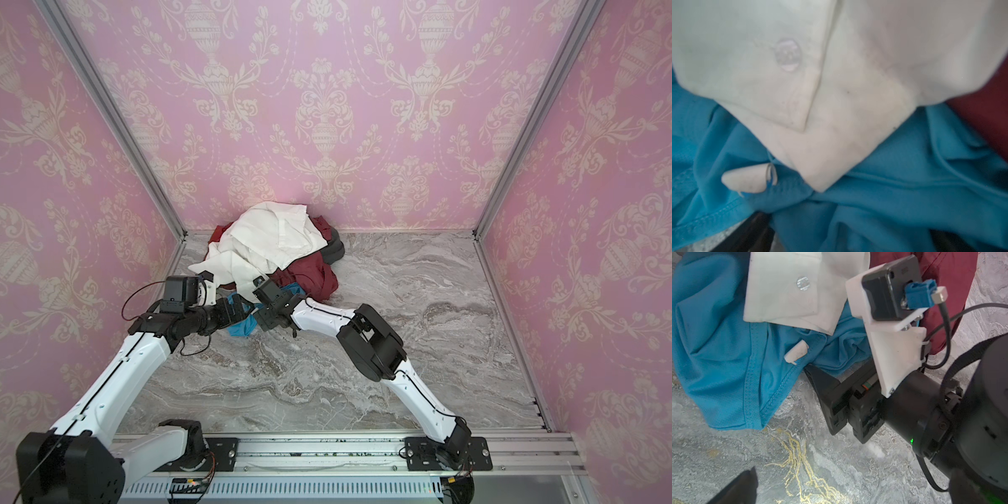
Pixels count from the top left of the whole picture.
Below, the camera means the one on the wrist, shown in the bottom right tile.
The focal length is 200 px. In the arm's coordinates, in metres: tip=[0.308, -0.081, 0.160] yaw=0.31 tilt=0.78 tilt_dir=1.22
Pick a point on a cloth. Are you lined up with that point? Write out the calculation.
Cloth: at (717, 349)
Going straight down, the gripper lands at: (780, 429)
Gap right in the picture ≈ -0.060 m
Gap up in the picture ≈ 0.071 m
Picture right, in the arm's axes = (cos(yaw), sin(yaw)) = (cos(0.31), sin(0.31)) = (0.952, 0.305)
Picture up, in the arm's axes = (-sin(yaw), cos(yaw)) = (-0.305, 0.952)
Move = gap right × picture right + gap up × picture up = -0.060 × (0.952, 0.305) + 0.071 × (-0.305, 0.952) = (-0.079, 0.049) m
New position = tip + move = (0.308, -0.081) + (-0.079, 0.049) = (0.229, -0.032) m
Length of the move = √((-0.079)² + 0.049²) = 0.093 m
Lined up (within 0.02 m)? 0.093 ≥ 0.02, so no
